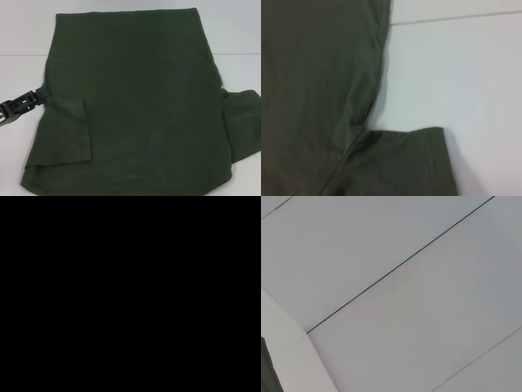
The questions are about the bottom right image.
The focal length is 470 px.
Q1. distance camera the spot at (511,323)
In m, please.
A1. 1.173 m

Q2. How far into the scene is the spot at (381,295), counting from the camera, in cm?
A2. 135.7 cm

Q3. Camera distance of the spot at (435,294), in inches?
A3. 50.9 in

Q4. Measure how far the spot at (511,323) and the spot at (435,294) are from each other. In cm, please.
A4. 22.2 cm

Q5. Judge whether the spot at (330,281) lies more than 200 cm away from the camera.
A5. No

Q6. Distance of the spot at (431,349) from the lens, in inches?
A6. 47.6 in

